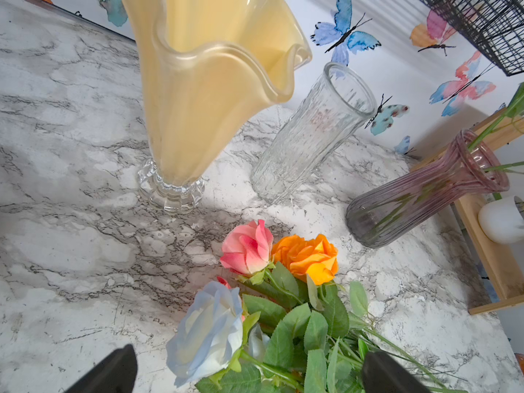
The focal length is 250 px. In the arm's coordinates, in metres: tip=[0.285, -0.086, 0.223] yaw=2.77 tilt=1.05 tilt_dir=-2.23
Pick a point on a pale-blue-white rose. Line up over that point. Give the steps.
Pale-blue-white rose: at (205, 329)
Where the gripper would land: (184, 366)
Gap right in the picture ~ 0.013 m
Gap up in the picture ~ 0.023 m
Picture right, in the arm's axes = (cos(yaw), sin(yaw)) = (cos(2.77), sin(2.77)) = (-0.932, 0.363)
Picture up, in the arm's axes = (-sin(yaw), cos(yaw)) = (-0.363, -0.932)
Move = gap right * picture right + gap up * picture up = 0.013 * (-0.932, 0.363) + 0.023 * (-0.363, -0.932) = (-0.020, -0.017) m
Goal = tip + move = (0.285, -0.086) + (-0.020, -0.017) = (0.265, -0.103) m
Distance to move = sqrt((-0.020)**2 + (-0.017)**2) = 0.026 m
Lined up to begin with (within 0.02 m)? 0.026 >= 0.02, so no
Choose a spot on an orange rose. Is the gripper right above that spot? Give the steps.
Orange rose: at (308, 256)
Where the gripper would land: (184, 366)
Gap right in the picture ~ 0.133 m
Gap up in the picture ~ 0.105 m
Picture right, in the arm's axes = (cos(yaw), sin(yaw)) = (cos(2.77), sin(2.77)) = (-0.932, 0.363)
Picture up, in the arm's axes = (-sin(yaw), cos(yaw)) = (-0.363, -0.932)
Move = gap right * picture right + gap up * picture up = 0.133 * (-0.932, 0.363) + 0.105 * (-0.363, -0.932) = (-0.162, -0.050) m
Goal = tip + move = (0.285, -0.086) + (-0.162, -0.050) = (0.123, -0.136) m
Distance to move = sqrt((-0.162)**2 + (-0.050)**2) = 0.170 m
Lined up (within 0.02 m)? 0.170 >= 0.02, so no
